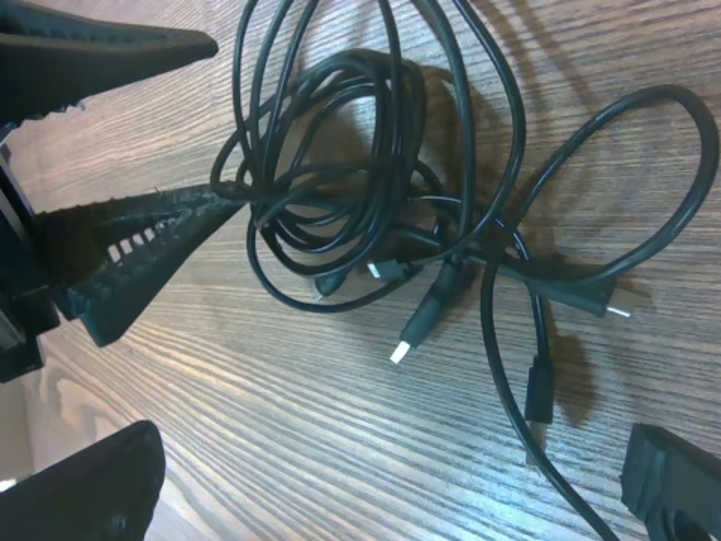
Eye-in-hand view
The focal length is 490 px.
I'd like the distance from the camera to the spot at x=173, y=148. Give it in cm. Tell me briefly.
Looking through the camera, the spot at x=173, y=148 is about 31.9 centimetres away.
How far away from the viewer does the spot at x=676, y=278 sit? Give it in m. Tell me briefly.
The distance between the lens and the spot at x=676, y=278 is 0.122 metres.
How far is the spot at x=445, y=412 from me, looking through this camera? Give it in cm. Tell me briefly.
From where the picture was taken, the spot at x=445, y=412 is about 18.4 centimetres away.
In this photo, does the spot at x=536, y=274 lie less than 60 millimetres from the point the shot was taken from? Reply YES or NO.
NO.
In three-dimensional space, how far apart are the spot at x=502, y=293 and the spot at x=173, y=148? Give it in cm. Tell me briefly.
The real-world distance between the spot at x=502, y=293 and the spot at x=173, y=148 is approximately 24.5 centimetres.
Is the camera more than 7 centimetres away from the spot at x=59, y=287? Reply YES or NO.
YES.
